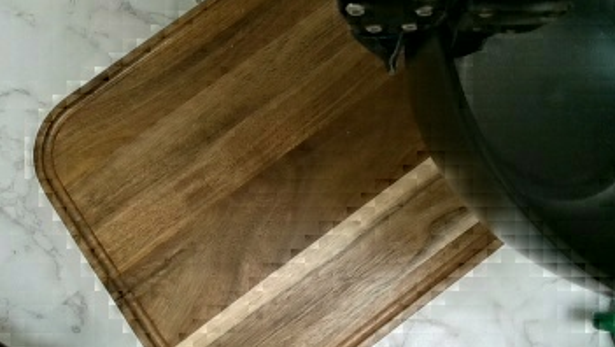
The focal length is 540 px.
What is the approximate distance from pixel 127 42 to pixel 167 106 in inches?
2.77

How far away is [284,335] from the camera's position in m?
0.436

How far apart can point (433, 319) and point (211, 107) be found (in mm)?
255

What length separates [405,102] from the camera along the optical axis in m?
0.460

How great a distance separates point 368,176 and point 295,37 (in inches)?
5.42

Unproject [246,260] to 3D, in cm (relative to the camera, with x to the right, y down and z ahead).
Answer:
(-5.0, 7.1, 44.5)

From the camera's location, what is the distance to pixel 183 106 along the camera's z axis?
1.526 ft

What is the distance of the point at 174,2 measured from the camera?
0.481m

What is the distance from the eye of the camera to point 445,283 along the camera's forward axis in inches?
17.30

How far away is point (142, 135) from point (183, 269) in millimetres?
118

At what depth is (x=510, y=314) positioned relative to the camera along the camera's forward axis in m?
0.439

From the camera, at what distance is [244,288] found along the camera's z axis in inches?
17.38

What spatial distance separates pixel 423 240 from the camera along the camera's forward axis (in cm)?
44.3

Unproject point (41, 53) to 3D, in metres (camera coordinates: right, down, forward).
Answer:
(-0.236, -0.106, 0.478)

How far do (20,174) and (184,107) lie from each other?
0.495 feet

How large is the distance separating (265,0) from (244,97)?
90mm

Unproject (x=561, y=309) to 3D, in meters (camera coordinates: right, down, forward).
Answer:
(0.204, 0.109, 0.439)

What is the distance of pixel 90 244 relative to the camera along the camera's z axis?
1.482 ft
